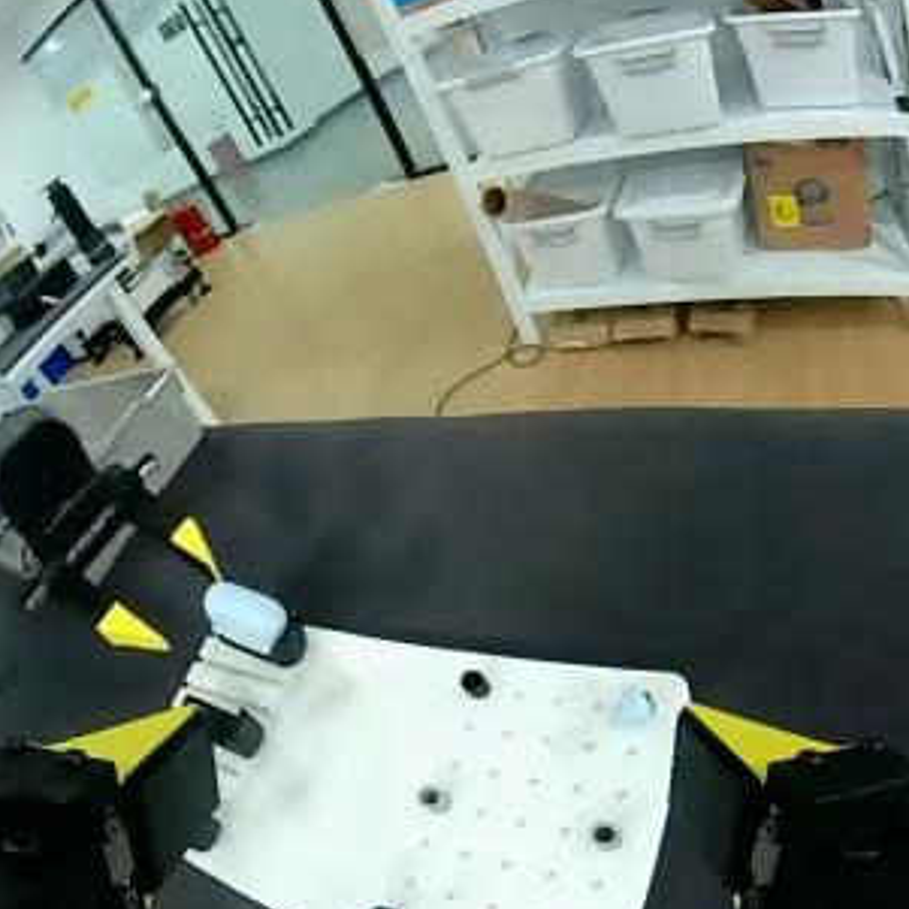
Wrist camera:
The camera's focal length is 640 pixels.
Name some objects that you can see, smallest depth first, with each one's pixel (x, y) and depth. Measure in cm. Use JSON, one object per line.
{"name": "light blue plastic piece", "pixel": [635, 705], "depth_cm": 25.5}
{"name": "light blue plastic piece", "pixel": [252, 620], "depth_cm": 32.2}
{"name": "white plastic storage bin", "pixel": [795, 58], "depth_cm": 97.3}
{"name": "white plastic storage bin", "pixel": [653, 73], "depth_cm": 106.8}
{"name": "white plastic storage bin", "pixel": [523, 95], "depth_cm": 123.4}
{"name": "brown cardboard box", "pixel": [804, 194], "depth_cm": 128.5}
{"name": "white plastic storage bin", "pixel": [684, 218], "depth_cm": 133.9}
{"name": "white plastic storage bin", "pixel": [575, 249], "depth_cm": 156.4}

